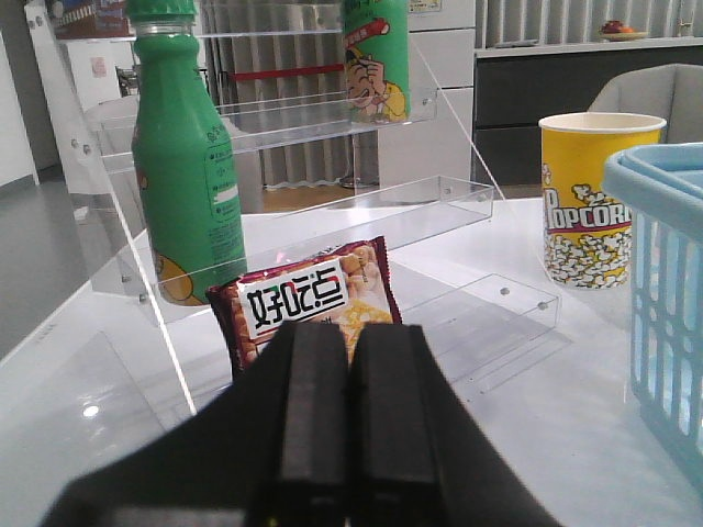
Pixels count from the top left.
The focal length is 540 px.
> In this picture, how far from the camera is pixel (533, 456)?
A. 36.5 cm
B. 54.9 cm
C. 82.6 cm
A. 36.5 cm
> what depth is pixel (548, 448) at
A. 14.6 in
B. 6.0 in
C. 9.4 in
A. 14.6 in
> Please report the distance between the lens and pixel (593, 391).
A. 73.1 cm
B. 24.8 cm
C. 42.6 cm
C. 42.6 cm
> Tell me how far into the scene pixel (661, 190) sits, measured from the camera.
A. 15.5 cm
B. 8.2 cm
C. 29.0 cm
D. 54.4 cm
C. 29.0 cm
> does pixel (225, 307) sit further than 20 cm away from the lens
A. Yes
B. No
A. Yes
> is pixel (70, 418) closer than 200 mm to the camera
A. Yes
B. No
B. No
